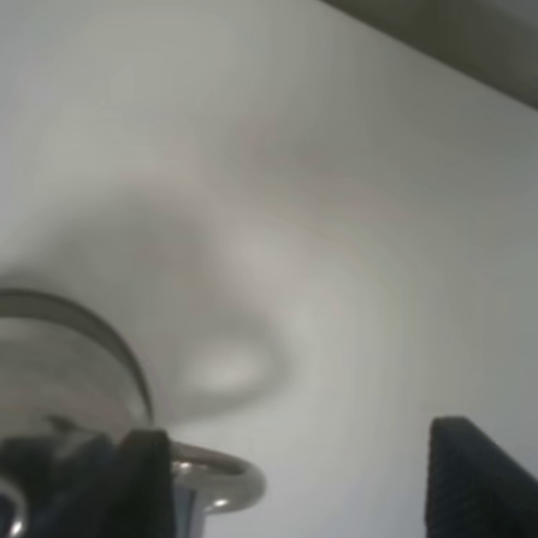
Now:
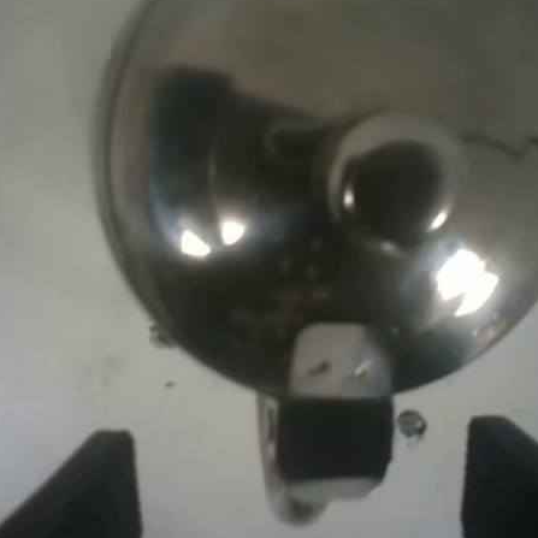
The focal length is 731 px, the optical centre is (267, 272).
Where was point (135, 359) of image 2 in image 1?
out of view
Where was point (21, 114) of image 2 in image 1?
out of view
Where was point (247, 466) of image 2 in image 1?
out of view
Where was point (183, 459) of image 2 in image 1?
out of view
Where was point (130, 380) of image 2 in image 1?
out of view
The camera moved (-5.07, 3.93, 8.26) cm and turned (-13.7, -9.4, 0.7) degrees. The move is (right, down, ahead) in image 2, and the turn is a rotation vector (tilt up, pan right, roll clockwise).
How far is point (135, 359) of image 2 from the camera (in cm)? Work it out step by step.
Match in image 1: out of view, so can't triangulate
Depth by eye ≈ 21.4 cm
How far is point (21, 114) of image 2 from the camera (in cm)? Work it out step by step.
Match in image 1: out of view, so can't triangulate
Depth by eye ≈ 19.6 cm
